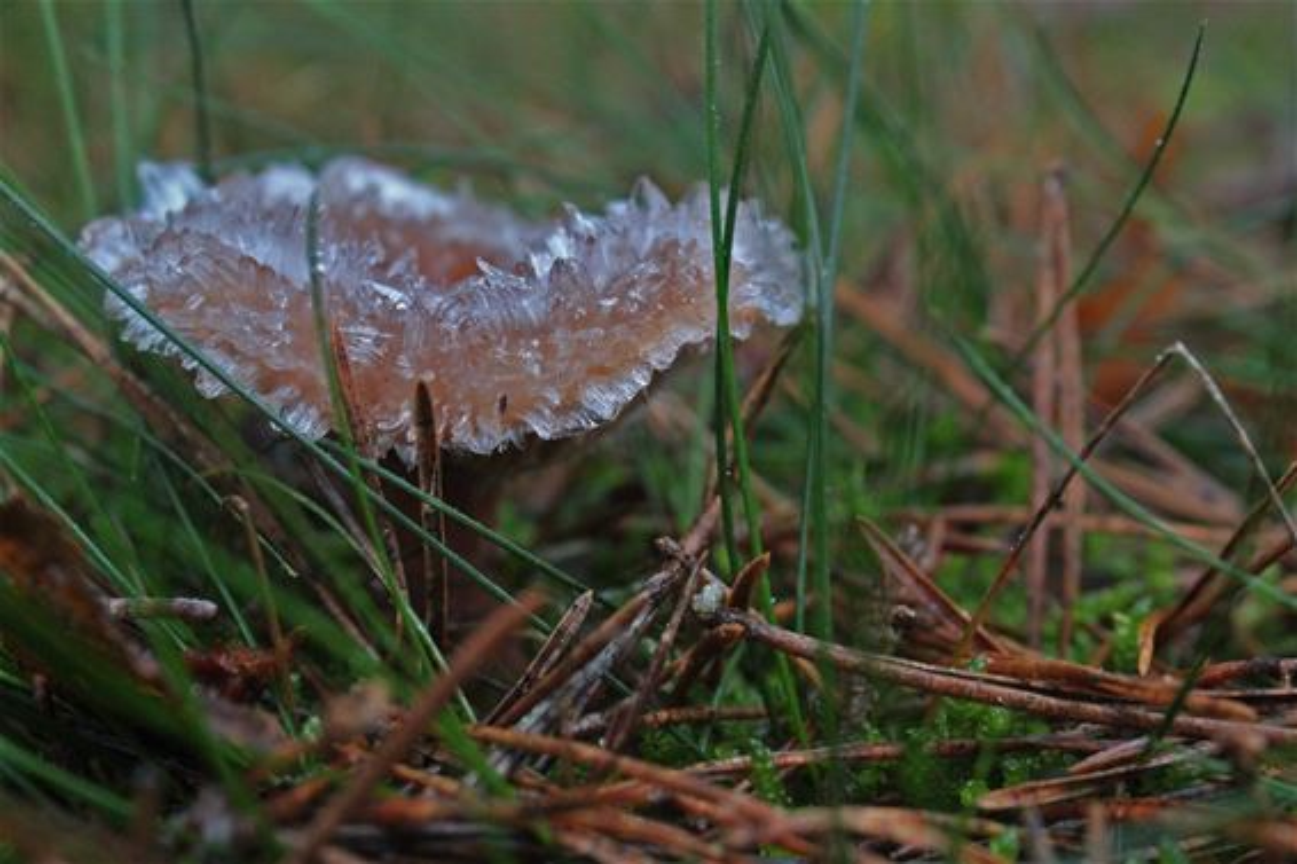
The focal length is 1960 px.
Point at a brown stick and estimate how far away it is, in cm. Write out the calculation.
Position in the image: (415, 720)
Edge pixels: (292, 862), (530, 594)
Size in pixels = sqrt((530 - 292)^2 + (862 - 594)^2) = 358 px
Physical size ≈ 2.3 cm
Depth = focal length * physical size / size in pixels = 1960 * 2.3 / 358 = 12.6 cm
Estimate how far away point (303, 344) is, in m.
0.150
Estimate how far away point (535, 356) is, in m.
0.149
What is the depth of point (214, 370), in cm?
14.7
